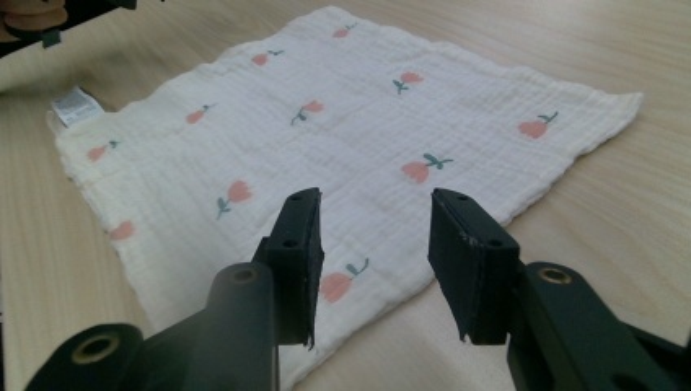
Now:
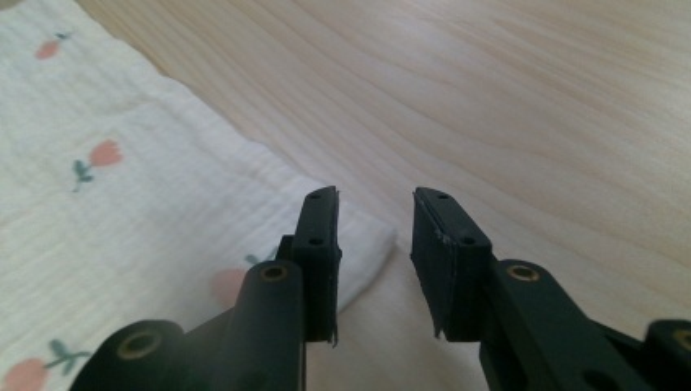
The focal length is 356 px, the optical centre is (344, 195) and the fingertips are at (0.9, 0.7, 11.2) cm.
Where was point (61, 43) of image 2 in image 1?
[349, 30]
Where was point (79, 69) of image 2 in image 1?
[371, 40]
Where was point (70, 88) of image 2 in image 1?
[368, 50]
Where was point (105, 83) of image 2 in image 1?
[392, 46]
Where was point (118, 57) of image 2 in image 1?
[398, 33]
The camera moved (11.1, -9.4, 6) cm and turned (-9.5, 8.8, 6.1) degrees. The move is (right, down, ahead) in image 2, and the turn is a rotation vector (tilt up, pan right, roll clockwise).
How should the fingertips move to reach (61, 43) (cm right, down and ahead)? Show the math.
Match in image 1: (349, 30)
Lens distortion: small
Without the rotation = (349, 30) rotated by (9.5, -8.8, -6.1) degrees = (269, -48)
Disparity in x = 269 - 61 = 208 px
Pixels from centre = 269 - 344 = -75 px
Depth = (focal length * move right - pixels from centre * move ahead) / disparity = (356 * 11.1 - (-75) * 6) / 208 = (3951.6 - (-450)) / 208 = 4401.6 / 208 = 21.2 cm
Right of the camera ≈ -17.1 cm
Down from the camera ≈ -9.2 cm
Offset = (right, down, depth) - fingertips = (-17.1, -9.2, 21.2) - (0.9, 0.7, 11.2) = (-18.0, -9.9, 10.0) cm
Is that point where the fingertips would close? no
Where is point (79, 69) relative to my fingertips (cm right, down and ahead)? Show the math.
Match in image 1: (371, 40)
Lens distortion: small
Without the rotation = (371, 40) rotated by (9.5, -8.8, -6.1) degrees = (294, -36)
Disparity in x = 294 - 79 = 215 px
Pixels from centre = 294 - 344 = -50 px
Depth = (focal length * move right - pixels from centre * move ahead) / disparity = (356 * 11.1 - (-50) * 6) / 215 = (3951.6 - (-300)) / 215 = 4251.6 / 215 = 19.8 cm
Right of the camera ≈ -15.0 cm
Down from the camera ≈ -7.1 cm
Offset = (right, down, depth) - fingertips = (-15.0, -7.1, 19.8) - (0.9, 0.7, 11.2) = (-15.9, -7.8, 8.6) cm
Is that point where the fingertips would close? no
